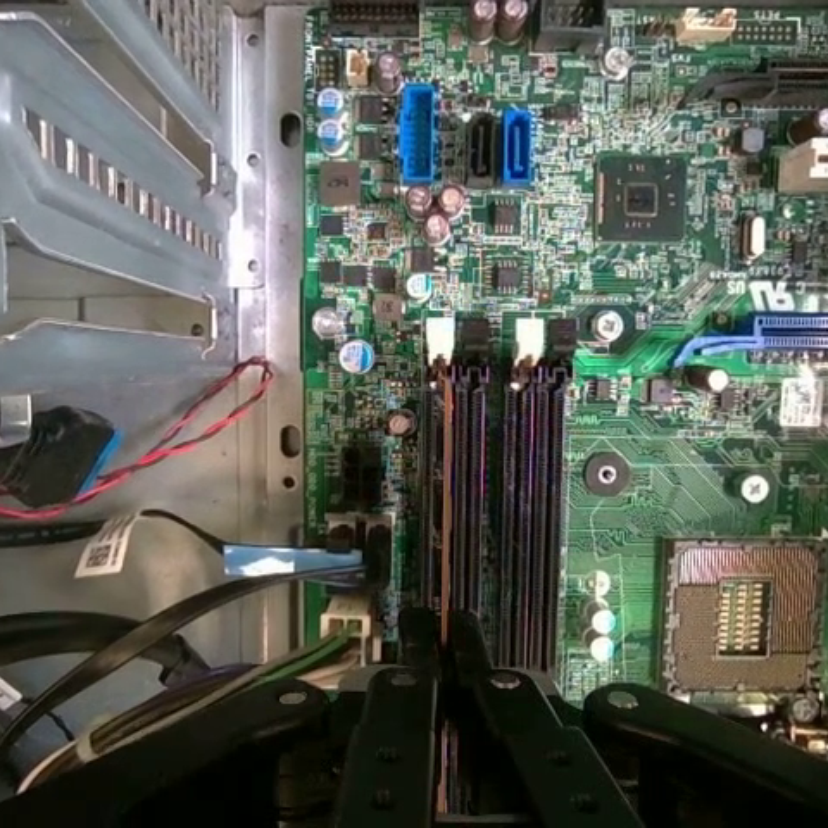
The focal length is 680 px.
* **the CPU socket grip opening:** 4.1 cm.
* **nearer the camera, the ram or the metal drive cage:** The metal drive cage.
